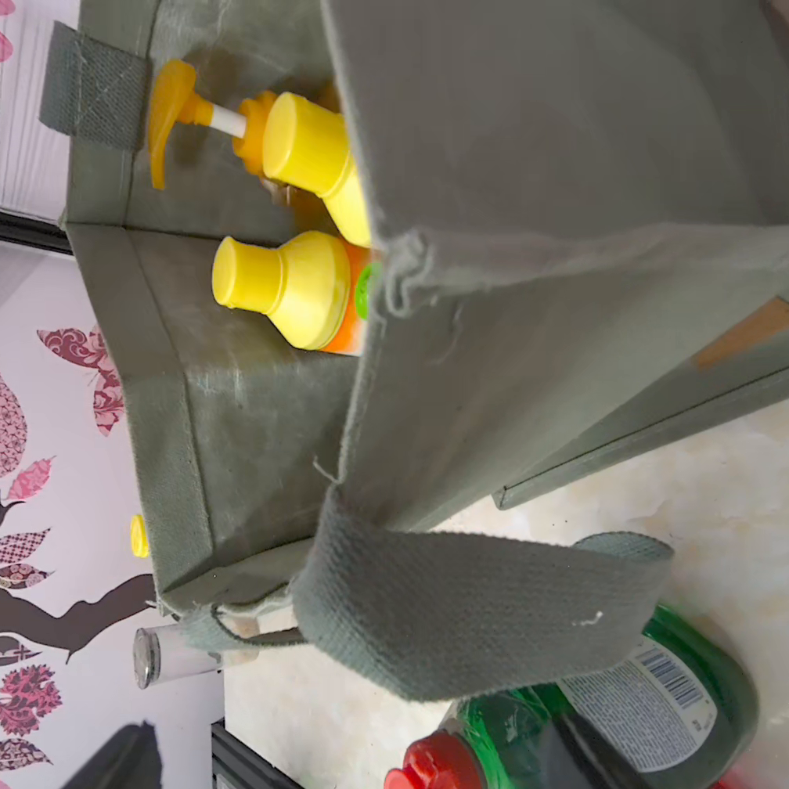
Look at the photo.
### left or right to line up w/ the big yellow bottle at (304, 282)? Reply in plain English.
The big yellow bottle at (304, 282)? left.

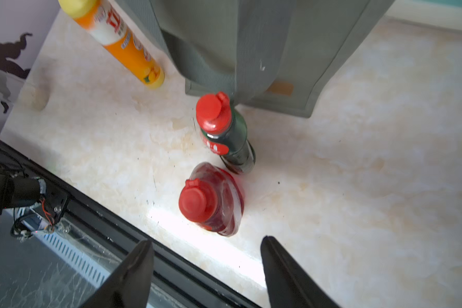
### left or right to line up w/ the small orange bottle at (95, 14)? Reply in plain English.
The small orange bottle at (95, 14)? left.

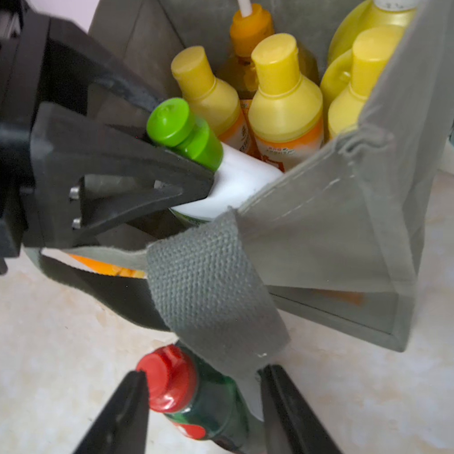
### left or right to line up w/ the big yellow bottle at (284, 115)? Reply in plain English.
The big yellow bottle at (284, 115)? right.

